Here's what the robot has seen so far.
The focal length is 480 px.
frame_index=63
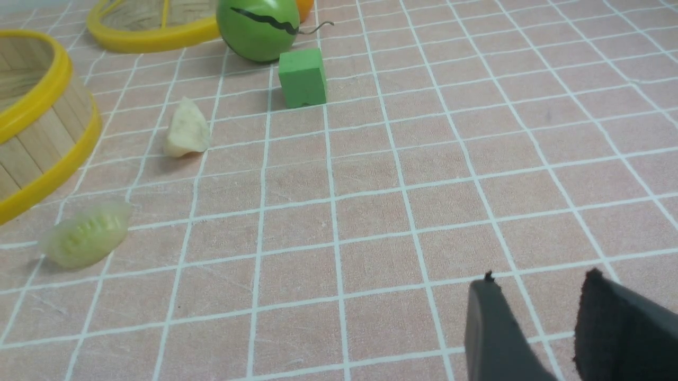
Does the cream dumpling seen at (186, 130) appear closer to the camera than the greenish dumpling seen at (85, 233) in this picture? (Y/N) N
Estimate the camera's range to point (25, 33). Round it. 0.43m
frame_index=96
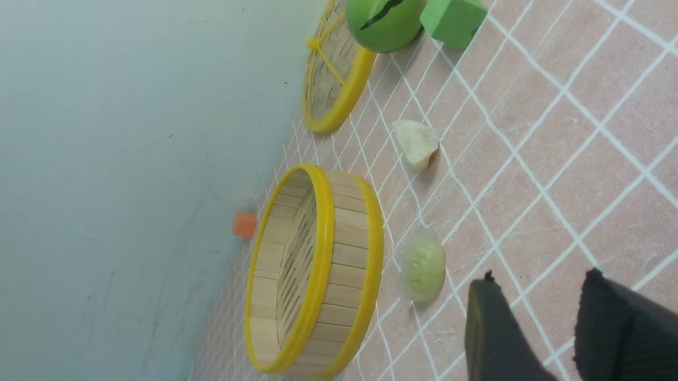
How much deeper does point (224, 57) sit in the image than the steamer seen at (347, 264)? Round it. 0.32m
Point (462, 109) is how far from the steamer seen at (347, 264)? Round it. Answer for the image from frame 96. 0.17m
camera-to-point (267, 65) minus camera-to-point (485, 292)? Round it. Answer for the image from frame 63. 0.37m
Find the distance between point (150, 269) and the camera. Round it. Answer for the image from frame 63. 0.30m
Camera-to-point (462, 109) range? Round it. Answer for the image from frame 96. 0.38m
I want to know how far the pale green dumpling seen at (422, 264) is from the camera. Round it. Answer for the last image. 0.36m
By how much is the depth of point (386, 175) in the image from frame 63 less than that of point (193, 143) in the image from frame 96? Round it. 0.49m
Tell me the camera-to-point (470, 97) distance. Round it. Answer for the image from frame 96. 0.38m
